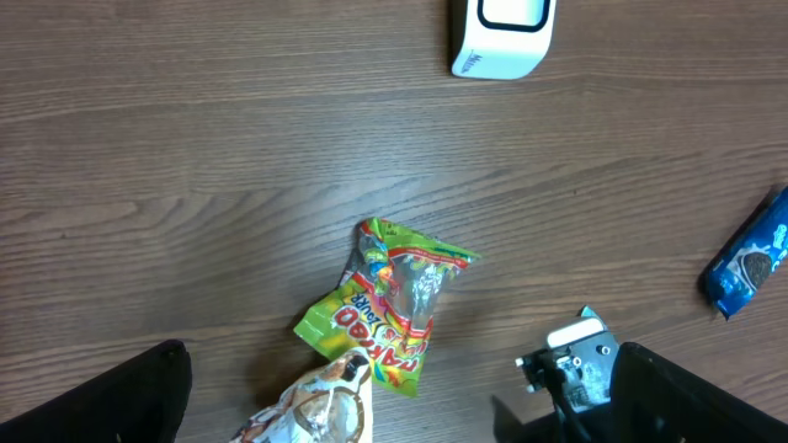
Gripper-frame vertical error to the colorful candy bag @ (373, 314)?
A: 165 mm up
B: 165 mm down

B: 165 mm down

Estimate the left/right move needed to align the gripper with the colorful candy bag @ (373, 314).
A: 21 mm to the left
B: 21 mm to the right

A: 21 mm to the left

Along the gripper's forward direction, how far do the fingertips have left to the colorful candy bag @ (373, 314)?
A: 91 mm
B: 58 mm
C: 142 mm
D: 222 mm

D: 222 mm

